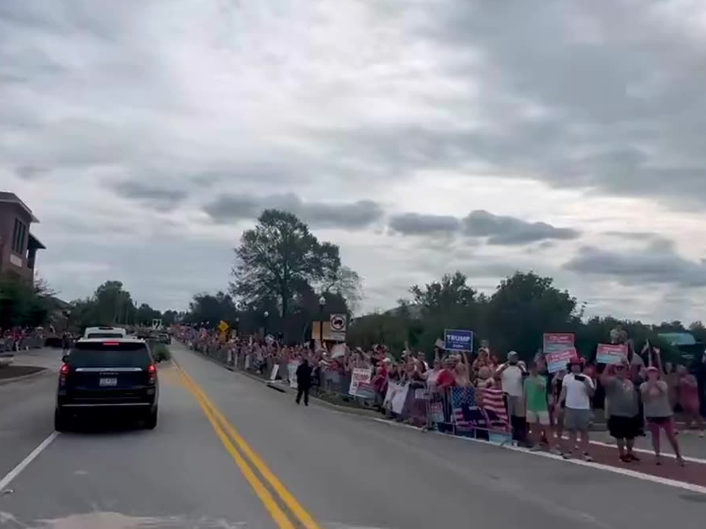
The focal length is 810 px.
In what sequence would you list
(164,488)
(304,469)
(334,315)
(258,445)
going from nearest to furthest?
(164,488) < (304,469) < (258,445) < (334,315)

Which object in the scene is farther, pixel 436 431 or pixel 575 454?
pixel 436 431

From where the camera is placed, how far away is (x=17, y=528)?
784 centimetres

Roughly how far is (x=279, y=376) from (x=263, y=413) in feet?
69.7

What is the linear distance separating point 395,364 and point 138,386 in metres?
10.3

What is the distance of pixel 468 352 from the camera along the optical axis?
28.8 meters

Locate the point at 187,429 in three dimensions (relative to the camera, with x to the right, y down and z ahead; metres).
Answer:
(-3.42, 3.40, 16.63)

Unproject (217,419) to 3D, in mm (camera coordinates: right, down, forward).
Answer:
(-3164, 3628, 18870)

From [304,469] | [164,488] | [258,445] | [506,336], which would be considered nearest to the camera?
[164,488]

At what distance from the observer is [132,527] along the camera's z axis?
26.2 feet

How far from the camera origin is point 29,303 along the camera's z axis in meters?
52.9

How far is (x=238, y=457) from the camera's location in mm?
12884

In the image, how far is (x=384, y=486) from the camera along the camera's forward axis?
10756 millimetres

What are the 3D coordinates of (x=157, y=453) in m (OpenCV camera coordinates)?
(-3.18, 3.07, 13.11)

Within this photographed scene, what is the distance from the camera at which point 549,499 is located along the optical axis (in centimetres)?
1031

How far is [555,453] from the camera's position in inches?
585

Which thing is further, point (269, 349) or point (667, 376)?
point (269, 349)

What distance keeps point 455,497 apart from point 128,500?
155 inches

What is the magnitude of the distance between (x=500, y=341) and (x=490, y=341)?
0.57 m

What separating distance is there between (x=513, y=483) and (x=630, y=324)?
32278mm

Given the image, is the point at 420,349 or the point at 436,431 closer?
the point at 436,431

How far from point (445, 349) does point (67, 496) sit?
1632 centimetres

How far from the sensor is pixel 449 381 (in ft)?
60.2
